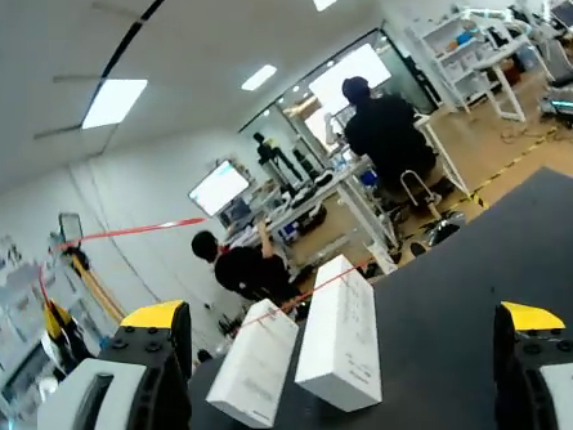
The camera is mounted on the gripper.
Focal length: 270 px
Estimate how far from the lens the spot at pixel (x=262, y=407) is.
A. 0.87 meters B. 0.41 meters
B. 0.41 meters
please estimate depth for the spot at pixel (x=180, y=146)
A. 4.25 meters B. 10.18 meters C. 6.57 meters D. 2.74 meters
A. 4.25 meters
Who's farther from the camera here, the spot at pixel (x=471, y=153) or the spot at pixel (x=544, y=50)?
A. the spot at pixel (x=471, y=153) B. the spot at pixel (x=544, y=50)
A. the spot at pixel (x=471, y=153)
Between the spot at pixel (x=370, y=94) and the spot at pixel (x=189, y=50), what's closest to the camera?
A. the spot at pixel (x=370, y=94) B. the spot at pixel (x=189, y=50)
A. the spot at pixel (x=370, y=94)
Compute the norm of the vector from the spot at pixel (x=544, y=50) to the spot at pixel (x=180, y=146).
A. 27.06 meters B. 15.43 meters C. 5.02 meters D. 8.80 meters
C. 5.02 meters
